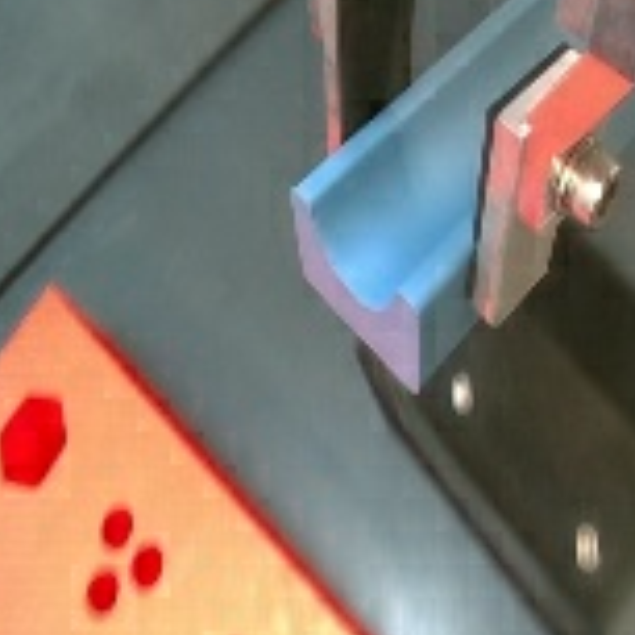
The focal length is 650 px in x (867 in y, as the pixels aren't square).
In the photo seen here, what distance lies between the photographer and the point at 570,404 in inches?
11.34

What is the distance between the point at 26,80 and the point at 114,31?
0.052 metres

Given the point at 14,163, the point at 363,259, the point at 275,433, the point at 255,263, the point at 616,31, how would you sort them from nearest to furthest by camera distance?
the point at 616,31, the point at 363,259, the point at 275,433, the point at 255,263, the point at 14,163

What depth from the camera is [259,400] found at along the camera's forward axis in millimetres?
339

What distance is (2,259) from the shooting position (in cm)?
39.8

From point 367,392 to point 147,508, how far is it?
0.362 feet

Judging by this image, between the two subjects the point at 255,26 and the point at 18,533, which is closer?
the point at 18,533

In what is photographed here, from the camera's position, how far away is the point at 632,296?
0.266m

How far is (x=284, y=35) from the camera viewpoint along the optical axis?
0.412 meters

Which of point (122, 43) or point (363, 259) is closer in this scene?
point (363, 259)

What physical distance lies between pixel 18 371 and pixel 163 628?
12.3cm

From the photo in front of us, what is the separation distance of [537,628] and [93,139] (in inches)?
12.49

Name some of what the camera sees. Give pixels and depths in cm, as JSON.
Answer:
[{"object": "fixture", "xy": [574, 466], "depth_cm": 27.9}]

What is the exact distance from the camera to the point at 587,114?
0.335 ft

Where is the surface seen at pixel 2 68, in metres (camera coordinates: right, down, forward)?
(-0.174, -0.103, 0.382)

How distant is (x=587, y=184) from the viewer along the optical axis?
102mm

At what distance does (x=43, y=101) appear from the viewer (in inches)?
15.37

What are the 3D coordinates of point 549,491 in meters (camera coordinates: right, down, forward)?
(0.103, 0.058, 0.279)
